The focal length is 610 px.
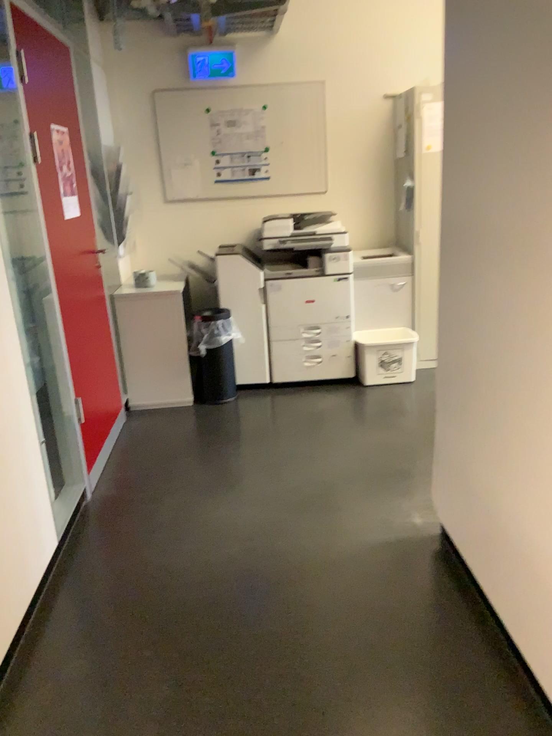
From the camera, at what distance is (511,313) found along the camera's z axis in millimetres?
1598

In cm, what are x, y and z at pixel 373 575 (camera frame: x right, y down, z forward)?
(36, 78, 221)

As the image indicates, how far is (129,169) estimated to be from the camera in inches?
171

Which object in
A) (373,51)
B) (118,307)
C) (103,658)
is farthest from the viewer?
(373,51)

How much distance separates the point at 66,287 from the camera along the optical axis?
286 cm

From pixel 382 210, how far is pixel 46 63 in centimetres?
262

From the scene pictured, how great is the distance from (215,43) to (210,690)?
4.03 metres

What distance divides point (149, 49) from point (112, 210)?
3.87 feet

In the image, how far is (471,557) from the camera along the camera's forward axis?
2049 mm

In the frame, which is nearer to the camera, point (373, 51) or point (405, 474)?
point (405, 474)

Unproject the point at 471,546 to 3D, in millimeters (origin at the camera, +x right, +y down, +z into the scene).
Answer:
(657, 622, 2041)

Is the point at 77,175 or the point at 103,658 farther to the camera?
the point at 77,175

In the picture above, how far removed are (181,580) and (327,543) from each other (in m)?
0.58

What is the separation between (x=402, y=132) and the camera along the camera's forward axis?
14.6ft

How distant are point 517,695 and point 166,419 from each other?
101 inches

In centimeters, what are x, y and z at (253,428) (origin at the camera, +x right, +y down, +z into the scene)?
(-13, 40, 359)

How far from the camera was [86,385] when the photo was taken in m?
2.94

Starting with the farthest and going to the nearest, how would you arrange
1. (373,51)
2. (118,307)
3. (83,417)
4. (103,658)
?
(373,51), (118,307), (83,417), (103,658)

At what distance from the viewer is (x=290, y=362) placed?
4195 millimetres

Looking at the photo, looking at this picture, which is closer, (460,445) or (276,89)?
(460,445)

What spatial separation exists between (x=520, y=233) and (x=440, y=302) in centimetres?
51

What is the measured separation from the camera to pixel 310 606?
6.78ft

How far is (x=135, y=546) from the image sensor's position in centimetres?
247
